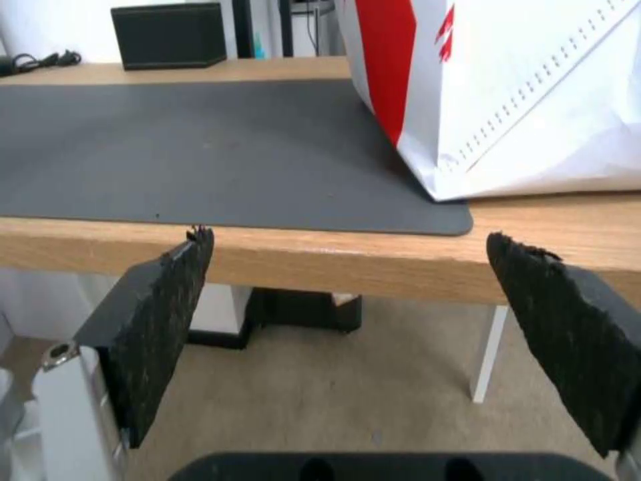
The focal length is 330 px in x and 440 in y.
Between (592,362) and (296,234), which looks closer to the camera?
(592,362)

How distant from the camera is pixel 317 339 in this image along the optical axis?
123.3 cm

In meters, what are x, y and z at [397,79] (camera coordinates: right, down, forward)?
(0.052, -0.082, 0.223)

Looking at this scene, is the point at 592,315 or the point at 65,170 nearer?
the point at 592,315

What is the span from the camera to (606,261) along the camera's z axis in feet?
0.557

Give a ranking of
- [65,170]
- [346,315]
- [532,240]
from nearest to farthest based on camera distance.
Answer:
1. [532,240]
2. [65,170]
3. [346,315]

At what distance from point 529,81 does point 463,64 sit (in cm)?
4.0

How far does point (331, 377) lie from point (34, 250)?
971 mm

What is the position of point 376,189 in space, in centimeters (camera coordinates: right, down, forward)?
(4.1, -2.7, 24.3)

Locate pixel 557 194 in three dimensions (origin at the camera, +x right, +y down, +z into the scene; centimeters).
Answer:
(16.5, -2.3, 22.5)

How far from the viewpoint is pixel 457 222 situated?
8.04 inches

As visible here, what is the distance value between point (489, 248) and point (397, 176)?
0.443 feet

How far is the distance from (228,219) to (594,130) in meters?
0.238

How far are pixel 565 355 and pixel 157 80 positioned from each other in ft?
2.374

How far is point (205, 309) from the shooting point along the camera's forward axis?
1.210 meters

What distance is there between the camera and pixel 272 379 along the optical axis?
1.116 m

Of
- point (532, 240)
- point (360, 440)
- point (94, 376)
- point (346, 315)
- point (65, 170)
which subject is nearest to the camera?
point (94, 376)

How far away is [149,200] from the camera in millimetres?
255

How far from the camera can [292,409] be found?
1.041 m

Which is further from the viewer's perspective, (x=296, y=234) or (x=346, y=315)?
(x=346, y=315)

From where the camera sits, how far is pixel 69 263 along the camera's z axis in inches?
9.34

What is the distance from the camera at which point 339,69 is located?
2.018 ft

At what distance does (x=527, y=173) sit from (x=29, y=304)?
1745mm
